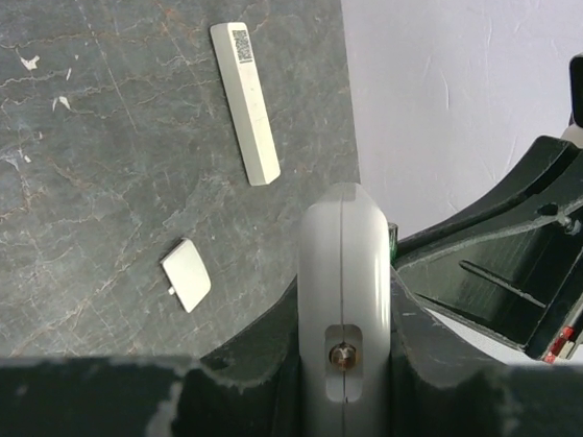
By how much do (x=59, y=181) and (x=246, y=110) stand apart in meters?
0.19

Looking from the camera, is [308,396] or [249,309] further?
[249,309]

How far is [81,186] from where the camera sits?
0.28m

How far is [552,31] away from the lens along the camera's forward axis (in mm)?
675

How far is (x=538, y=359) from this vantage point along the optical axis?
19.1 centimetres

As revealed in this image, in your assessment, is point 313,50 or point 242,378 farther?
point 313,50

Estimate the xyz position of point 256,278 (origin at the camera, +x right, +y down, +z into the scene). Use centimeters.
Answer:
(-3.3, 6.0, 45.6)

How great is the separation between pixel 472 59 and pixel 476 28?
0.05 metres

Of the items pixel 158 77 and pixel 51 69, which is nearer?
pixel 51 69

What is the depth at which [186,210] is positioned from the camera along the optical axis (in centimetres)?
36.8

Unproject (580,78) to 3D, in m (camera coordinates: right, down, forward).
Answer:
(0.150, -0.073, 0.215)

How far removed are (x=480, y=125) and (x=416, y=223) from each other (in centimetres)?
21.0

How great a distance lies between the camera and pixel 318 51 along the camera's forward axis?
0.65m

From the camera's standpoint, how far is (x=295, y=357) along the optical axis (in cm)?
8.6

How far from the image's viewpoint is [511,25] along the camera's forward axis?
0.70 metres

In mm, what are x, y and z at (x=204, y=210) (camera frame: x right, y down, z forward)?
(-71, -7, 390)

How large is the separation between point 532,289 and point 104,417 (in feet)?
0.69

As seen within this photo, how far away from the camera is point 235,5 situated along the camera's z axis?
0.45 m

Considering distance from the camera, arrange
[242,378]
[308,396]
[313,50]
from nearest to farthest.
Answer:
[242,378]
[308,396]
[313,50]

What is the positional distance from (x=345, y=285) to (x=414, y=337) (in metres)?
0.02

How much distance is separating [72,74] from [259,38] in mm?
254

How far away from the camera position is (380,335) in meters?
0.08

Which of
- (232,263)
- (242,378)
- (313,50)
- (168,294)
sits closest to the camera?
(242,378)
